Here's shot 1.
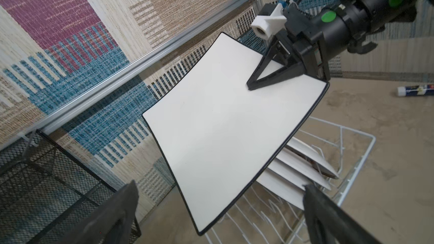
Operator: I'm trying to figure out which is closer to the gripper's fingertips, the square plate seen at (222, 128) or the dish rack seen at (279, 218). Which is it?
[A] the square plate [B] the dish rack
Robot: [A]
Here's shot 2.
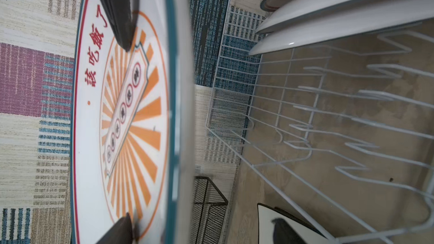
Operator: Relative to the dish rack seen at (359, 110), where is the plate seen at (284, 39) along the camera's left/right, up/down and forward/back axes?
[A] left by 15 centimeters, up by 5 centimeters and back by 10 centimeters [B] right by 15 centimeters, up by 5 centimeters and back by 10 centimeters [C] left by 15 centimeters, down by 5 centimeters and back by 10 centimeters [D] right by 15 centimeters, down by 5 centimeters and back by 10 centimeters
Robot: [A]
